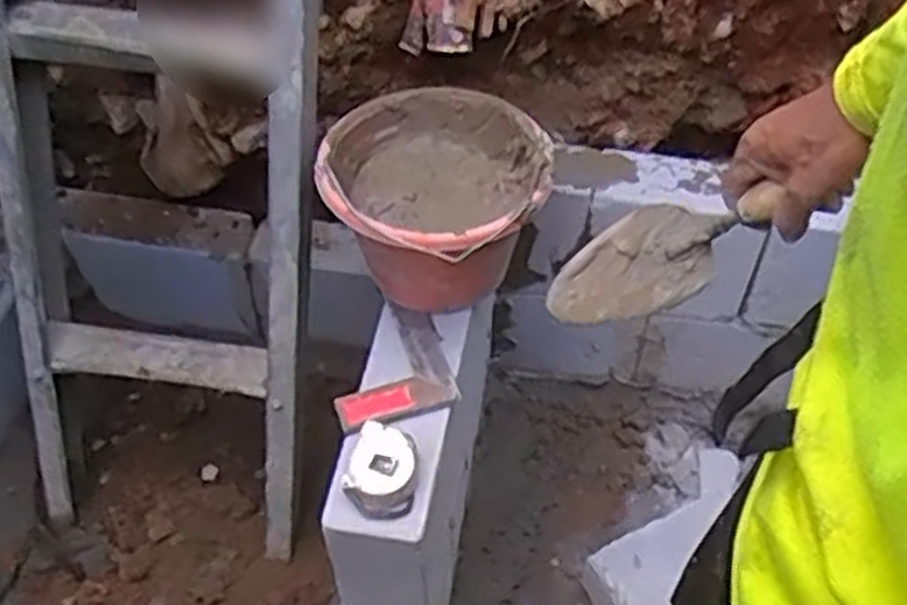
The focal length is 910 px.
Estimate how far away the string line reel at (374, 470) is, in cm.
87.8
